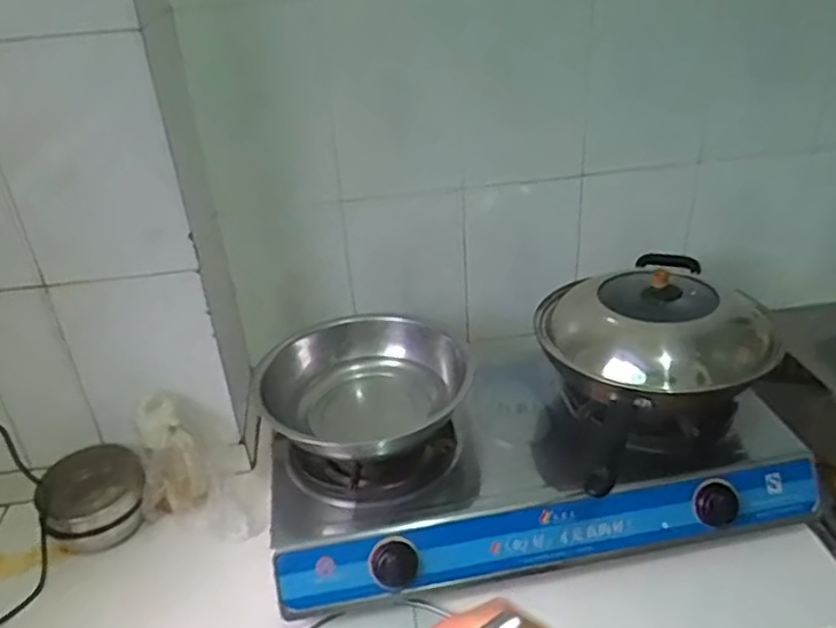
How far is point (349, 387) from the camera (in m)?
0.91
